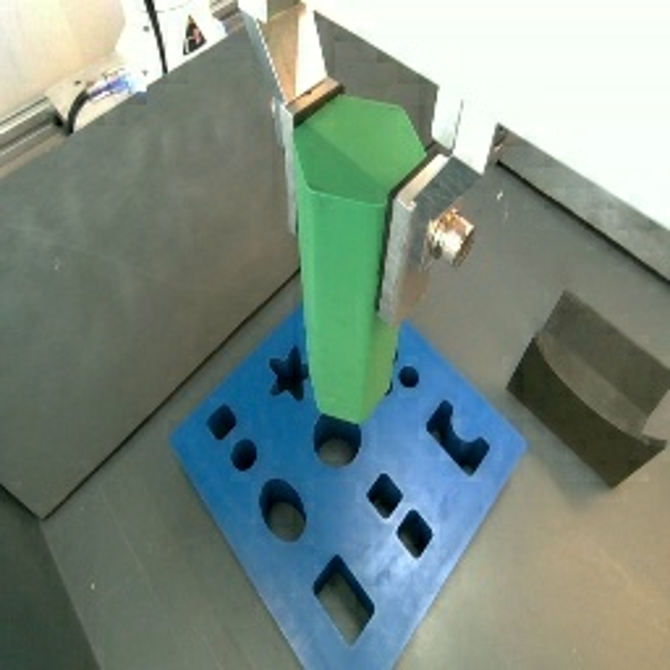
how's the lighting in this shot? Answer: it's bright overall, with the top right area looking blown out to white.
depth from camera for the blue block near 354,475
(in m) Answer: The image puts the blue block near 354,475 at a depth of 0.36m.
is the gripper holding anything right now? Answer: yeah, it's gripping a tall green peg with a hexagonal top.
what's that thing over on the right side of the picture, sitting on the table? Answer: it's a dark grey block with a curved cutout in it.
